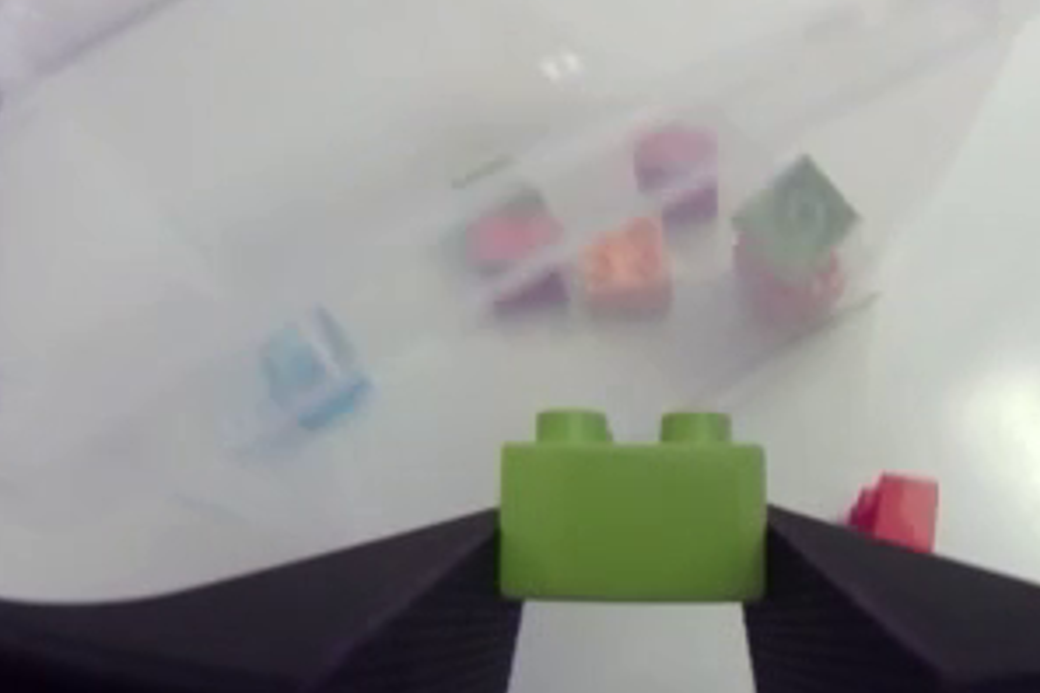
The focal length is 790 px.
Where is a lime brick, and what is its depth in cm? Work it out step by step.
Pixel: (635, 502)
Edge pixels: (498, 505), (765, 505)
Span in pixels = 765 - 498 = 267 px
True span ≈ 3.4 cm
Distance from the camera = focal length × true span / span in pixels = 790 × 3.4 / 267 = 10.1 cm
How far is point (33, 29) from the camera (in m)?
0.181
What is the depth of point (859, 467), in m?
0.266
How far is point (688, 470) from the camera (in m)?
0.098
